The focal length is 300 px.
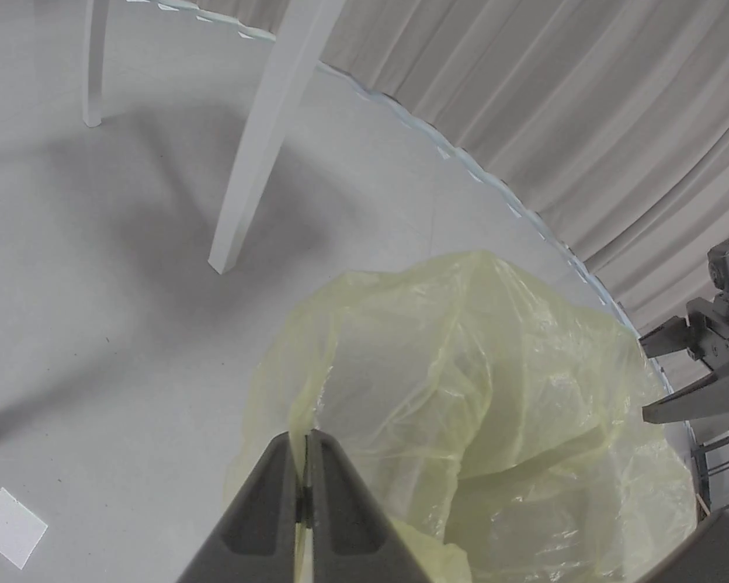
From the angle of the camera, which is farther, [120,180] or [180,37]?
[180,37]

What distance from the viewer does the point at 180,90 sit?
499mm

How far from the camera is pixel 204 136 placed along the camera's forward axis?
1.509 feet

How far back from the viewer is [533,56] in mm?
845

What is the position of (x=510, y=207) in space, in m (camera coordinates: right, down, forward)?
(0.610, -0.333, 1.200)

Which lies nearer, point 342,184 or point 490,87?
point 342,184

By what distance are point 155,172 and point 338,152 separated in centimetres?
42.3

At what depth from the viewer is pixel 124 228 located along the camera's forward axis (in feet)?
0.971

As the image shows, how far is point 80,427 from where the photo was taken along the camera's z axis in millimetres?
182

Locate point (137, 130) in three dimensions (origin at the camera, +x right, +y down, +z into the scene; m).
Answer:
(-0.375, -0.280, 0.381)

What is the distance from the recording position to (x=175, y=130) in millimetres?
429

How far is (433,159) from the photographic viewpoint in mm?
998

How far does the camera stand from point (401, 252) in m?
0.578

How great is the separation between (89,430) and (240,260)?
0.264 meters

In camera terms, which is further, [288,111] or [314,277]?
[314,277]

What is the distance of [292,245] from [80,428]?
0.353m

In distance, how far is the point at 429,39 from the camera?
909 mm

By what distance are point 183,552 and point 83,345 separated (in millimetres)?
221

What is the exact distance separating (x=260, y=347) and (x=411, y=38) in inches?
46.16

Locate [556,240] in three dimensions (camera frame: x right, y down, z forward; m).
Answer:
(0.886, -0.221, 1.301)

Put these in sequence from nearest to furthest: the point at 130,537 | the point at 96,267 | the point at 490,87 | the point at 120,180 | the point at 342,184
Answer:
the point at 130,537 → the point at 96,267 → the point at 120,180 → the point at 342,184 → the point at 490,87

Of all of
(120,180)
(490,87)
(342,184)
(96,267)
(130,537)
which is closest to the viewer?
(130,537)

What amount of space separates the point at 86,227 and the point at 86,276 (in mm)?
73
